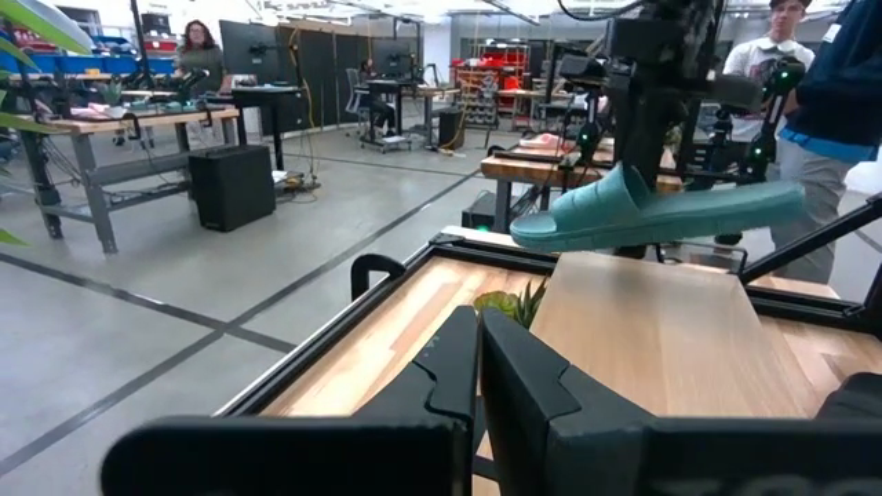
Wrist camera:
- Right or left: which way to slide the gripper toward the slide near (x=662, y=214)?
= right
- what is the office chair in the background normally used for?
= it's for sitting on while working at a desk.
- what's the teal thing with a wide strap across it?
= a slide sandal
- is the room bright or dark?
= the room is brightly lit, with the ceiling area looking washed out in places.
